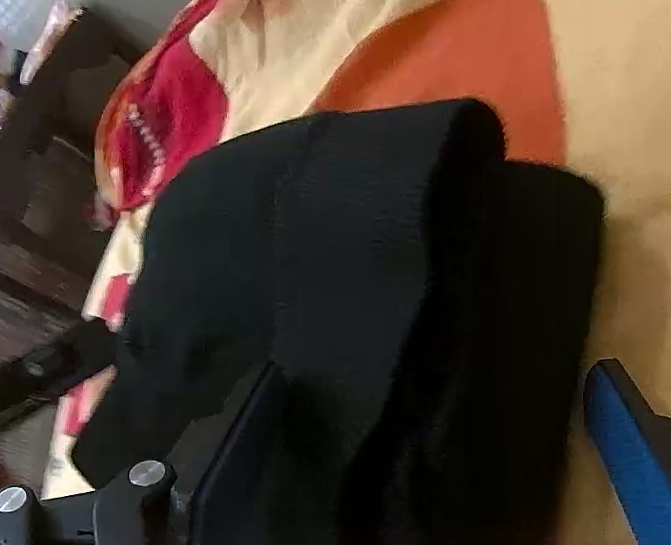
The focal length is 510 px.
From the camera, how far is point (x=2, y=260)? (in mm)
Answer:
approx. 1905 millimeters
In three-dimensional space, how far apart are the dark wooden table at (x=41, y=113) and point (x=545, y=1)? (in mm)
Answer:
approx. 1690 millimeters
How far away from the viewer does the dark wooden table at (x=41, y=113) sit? (in mm)
Answer:
approx. 1431 millimeters
I'd like the distance from the camera to point (x=100, y=60). (in mm)
Answer:
approx. 1587 millimeters
Is point (x=283, y=11) farther from the camera than the pants at (x=390, y=279), or is it the other way around?
Answer:
point (x=283, y=11)
Of the two, point (x=545, y=1) and point (x=564, y=489), which one is farther back?
Answer:
point (x=545, y=1)
depth of point (x=515, y=466)
(in mm)
Answer:
approx. 105 millimeters
How far is point (x=490, y=487) from where the picture was taken? (in mm)
Answer:
approx. 104 millimeters
